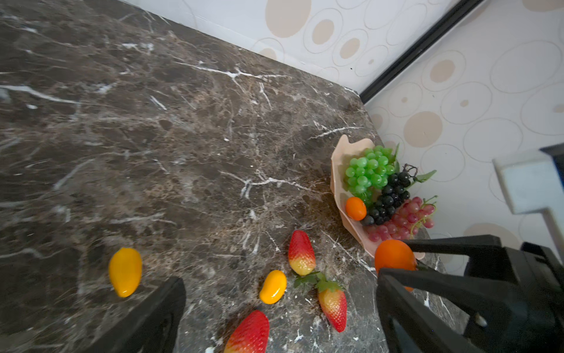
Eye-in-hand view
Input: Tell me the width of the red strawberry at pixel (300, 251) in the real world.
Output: 4cm.
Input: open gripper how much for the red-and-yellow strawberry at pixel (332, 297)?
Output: 4cm.
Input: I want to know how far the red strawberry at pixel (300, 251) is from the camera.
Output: 27cm.
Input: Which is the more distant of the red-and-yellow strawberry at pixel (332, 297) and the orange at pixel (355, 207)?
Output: The orange.
